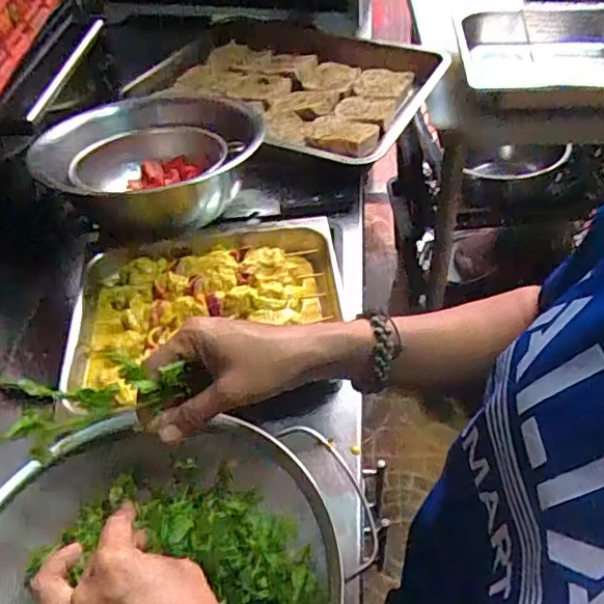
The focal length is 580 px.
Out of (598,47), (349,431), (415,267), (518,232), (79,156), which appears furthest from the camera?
(415,267)

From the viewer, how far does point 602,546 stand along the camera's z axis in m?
0.21

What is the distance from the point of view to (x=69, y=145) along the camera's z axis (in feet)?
2.38

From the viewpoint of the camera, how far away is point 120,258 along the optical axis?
25.81 inches

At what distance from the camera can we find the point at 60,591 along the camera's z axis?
334 mm

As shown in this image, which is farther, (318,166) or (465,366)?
(318,166)

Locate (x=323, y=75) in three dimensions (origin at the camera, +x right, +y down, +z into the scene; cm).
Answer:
(3.4, -36.3, 92.5)

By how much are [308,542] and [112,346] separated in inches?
11.11

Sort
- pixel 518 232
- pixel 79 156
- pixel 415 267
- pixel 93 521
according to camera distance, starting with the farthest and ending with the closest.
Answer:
pixel 415 267 > pixel 518 232 > pixel 79 156 > pixel 93 521

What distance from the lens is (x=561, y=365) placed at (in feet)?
0.83

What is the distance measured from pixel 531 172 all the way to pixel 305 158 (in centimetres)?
69.5

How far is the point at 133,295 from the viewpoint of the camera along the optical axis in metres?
0.63

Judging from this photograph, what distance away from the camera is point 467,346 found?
41.9 cm

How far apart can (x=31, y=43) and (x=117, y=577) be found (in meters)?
0.61

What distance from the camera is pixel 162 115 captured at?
2.632ft

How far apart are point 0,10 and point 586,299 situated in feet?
2.13

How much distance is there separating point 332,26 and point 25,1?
551mm

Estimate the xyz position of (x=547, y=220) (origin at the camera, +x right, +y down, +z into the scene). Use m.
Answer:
(0.582, -0.193, 1.355)

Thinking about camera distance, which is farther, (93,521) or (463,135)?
(463,135)

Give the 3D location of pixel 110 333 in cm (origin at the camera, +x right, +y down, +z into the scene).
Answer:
(-19.6, 3.2, 61.0)

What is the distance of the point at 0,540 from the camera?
445 millimetres

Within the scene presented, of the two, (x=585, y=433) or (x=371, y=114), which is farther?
(x=371, y=114)

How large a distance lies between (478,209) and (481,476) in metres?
1.05
